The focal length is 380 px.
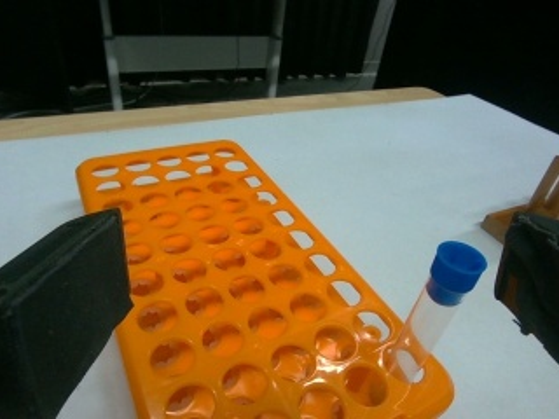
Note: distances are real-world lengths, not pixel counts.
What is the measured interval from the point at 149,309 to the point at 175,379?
39 millimetres

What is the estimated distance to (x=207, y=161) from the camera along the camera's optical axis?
0.288 m

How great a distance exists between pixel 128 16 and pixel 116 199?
1.857 m

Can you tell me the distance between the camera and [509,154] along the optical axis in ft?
1.602

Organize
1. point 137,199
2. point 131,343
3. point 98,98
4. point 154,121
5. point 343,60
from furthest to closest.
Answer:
point 343,60, point 98,98, point 154,121, point 137,199, point 131,343

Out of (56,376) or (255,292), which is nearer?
(56,376)

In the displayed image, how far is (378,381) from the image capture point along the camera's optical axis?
6.33 inches

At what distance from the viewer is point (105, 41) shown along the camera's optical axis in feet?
4.916

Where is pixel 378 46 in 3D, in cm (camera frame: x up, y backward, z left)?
(116.7, -271.0, -70.5)

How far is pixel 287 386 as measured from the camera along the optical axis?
6.06 inches

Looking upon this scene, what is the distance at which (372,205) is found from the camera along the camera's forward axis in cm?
35.5

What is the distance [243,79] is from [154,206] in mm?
2327

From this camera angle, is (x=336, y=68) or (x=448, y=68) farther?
(x=336, y=68)

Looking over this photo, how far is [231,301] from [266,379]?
0.042 meters

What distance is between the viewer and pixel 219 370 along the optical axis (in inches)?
6.11

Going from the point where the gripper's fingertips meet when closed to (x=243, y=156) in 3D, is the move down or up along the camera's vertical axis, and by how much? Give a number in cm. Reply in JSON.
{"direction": "up", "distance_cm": 5.0}

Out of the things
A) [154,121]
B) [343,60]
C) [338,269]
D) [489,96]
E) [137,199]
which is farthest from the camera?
[343,60]

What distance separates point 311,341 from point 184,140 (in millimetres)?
297

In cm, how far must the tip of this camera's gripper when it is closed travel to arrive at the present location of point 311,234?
12.1

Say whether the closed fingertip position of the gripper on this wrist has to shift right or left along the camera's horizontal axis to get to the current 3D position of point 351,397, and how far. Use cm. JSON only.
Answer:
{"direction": "right", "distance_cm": 2.1}

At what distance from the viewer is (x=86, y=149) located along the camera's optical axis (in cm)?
37.1

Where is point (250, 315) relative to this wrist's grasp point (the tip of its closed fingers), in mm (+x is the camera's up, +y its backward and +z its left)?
(-43, -67, 22)

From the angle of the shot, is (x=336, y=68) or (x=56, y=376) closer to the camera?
(x=56, y=376)

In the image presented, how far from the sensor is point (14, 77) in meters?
1.583

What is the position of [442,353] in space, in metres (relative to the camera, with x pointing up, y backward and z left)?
(-0.089, -0.233, -0.101)

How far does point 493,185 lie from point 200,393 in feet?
1.275

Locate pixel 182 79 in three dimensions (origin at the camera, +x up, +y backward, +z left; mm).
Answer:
(771, -2240, 575)
